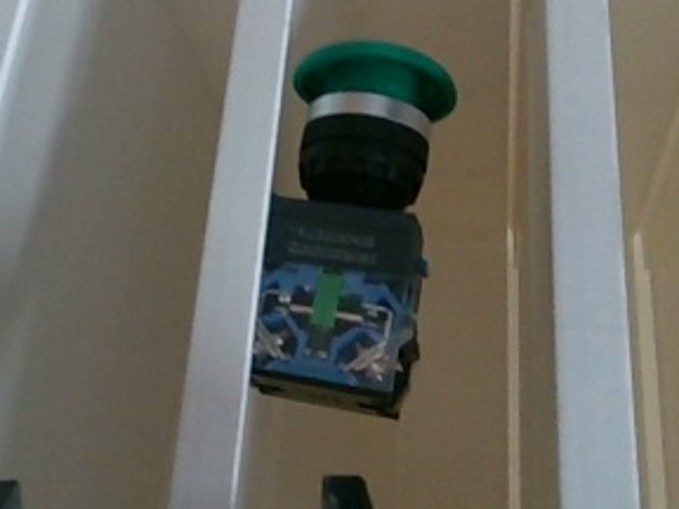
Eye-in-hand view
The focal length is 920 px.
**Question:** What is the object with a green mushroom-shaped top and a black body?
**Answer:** It is an electrical push-button switch.

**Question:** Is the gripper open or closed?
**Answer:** It appears to be open.

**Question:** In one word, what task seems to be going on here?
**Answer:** Picking

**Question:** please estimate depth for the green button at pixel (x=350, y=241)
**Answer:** ~187 mm

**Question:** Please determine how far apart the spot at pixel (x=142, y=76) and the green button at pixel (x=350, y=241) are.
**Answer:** ~111 mm

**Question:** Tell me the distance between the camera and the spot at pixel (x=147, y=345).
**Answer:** ~268 mm

